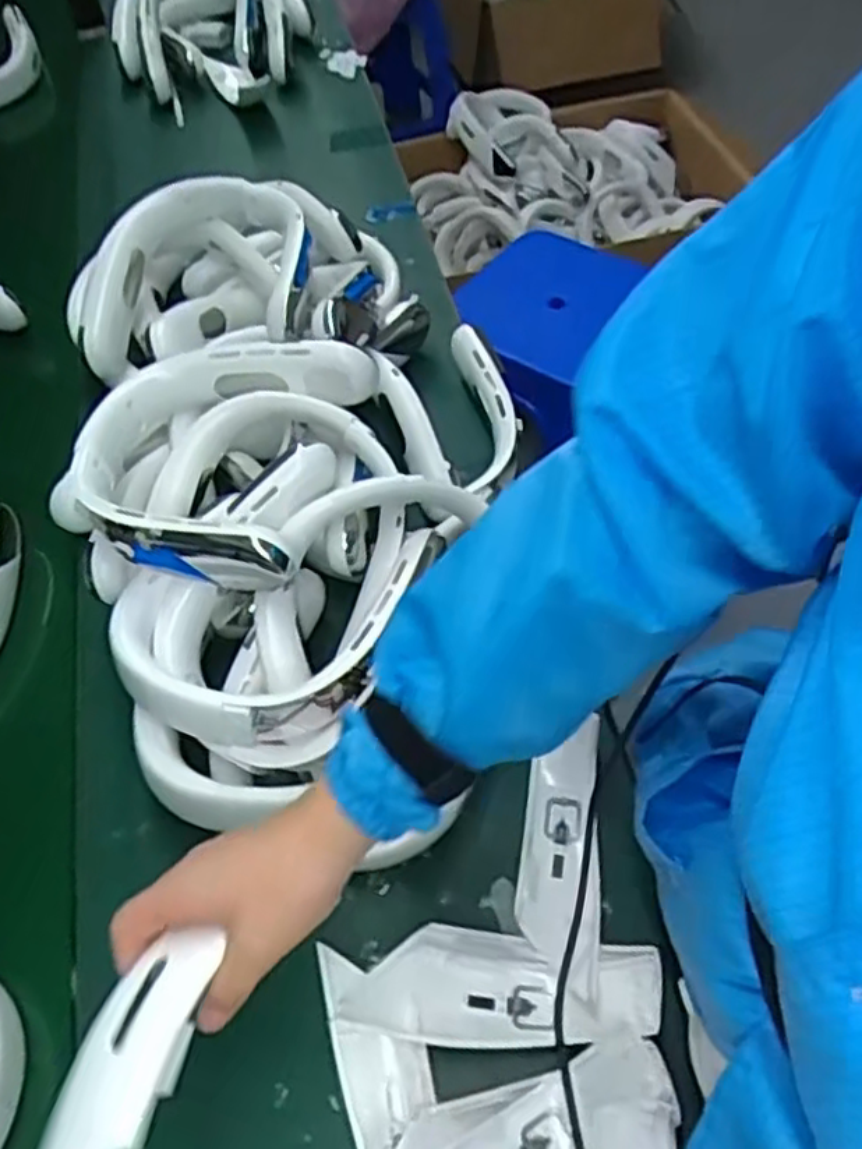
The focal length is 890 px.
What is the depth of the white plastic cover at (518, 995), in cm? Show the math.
Opposite edges: (334, 989), (660, 1024)
Physical span ≈ 19.1 cm
Span in pixels = sqrt((660 - 334)^2 + (1024 - 989)^2) = 328 px
Depth = focal length * physical span / span in pixels = 890 * 19.1 / 328 = 51.8 cm
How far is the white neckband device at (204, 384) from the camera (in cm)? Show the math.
Opposite edges: (103, 399), (370, 399)
Physical span ≈ 19.0 cm
Span in pixels = 370 - 103 = 267 px
Depth = focal length * physical span / span in pixels = 890 * 19.0 / 267 = 63.3 cm
